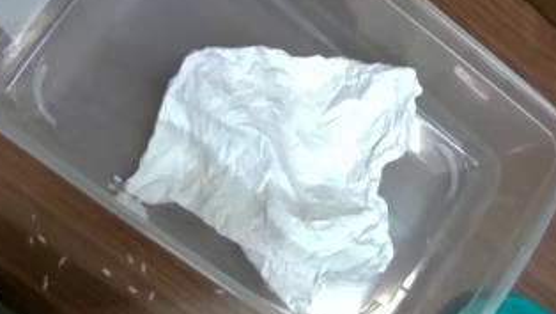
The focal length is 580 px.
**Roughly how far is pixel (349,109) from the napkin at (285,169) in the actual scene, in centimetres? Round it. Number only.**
6

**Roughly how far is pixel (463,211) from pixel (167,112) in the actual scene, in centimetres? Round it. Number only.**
22

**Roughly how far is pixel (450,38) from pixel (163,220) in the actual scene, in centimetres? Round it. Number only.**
21

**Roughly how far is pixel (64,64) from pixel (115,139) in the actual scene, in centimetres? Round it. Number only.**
6

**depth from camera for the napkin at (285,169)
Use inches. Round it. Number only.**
14

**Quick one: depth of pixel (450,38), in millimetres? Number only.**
323

